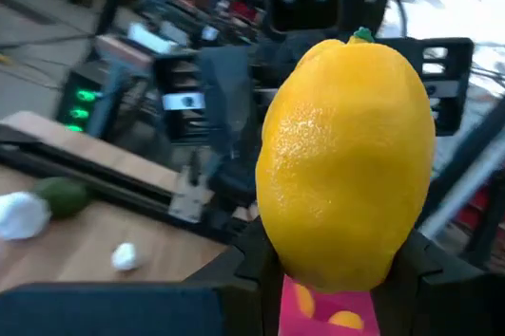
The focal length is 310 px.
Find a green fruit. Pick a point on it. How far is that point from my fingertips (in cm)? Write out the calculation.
Where the fingertips would meet: at (323, 221), depth ≈ 11.0 cm
Green fruit: at (66, 194), depth ≈ 42.4 cm
Ahead = object depth − fingertip depth = 42.4 − 11.0 = 31.4 cm
Right of the fingertips ≈ -32.8 cm
Down from the fingertips ≈ 1.8 cm
Distance = √(ahead² + right² + down²) = √(31.4² + (-32.8)² + 1.8²) = 45.4 cm
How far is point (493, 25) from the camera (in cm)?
319.6
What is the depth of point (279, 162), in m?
0.073
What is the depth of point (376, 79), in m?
0.069
